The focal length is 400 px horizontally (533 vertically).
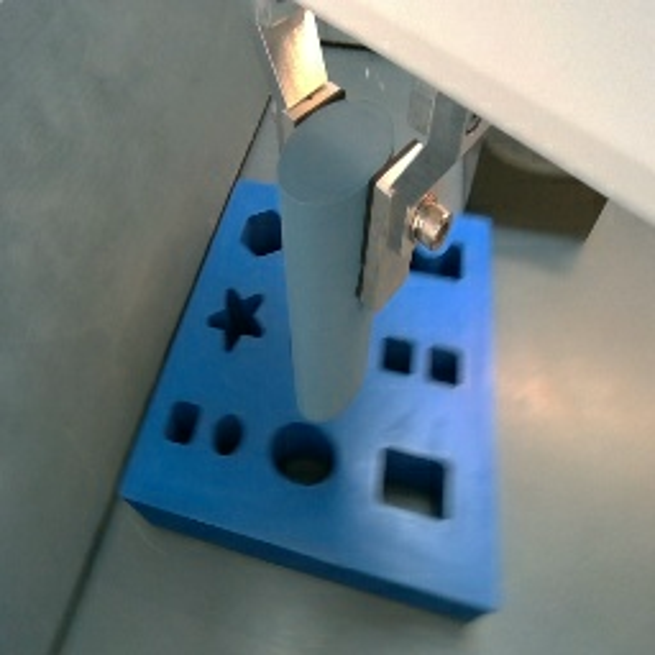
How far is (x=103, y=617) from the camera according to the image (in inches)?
10.40

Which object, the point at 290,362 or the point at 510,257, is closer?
the point at 290,362

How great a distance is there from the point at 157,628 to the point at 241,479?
9.6cm

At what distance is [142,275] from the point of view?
0.341 m

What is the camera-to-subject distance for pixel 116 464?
300 mm

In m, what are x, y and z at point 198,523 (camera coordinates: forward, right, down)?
(0.245, -0.075, 0.089)

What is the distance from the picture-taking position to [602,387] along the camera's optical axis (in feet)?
1.051

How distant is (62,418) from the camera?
10.93 inches

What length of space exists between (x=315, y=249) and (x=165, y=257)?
27.4 centimetres

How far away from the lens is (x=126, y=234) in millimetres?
337

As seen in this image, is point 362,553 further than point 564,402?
No

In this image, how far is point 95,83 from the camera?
338mm

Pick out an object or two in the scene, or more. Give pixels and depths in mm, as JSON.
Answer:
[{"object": "oval peg", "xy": [328, 269], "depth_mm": 133}, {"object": "blue block", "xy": [321, 461], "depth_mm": 295}]

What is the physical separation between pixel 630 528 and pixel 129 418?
0.370 m

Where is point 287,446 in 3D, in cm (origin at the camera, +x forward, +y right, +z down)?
(28.6, -2.3, 6.2)

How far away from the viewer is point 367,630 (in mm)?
255

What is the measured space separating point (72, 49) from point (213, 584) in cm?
33.6
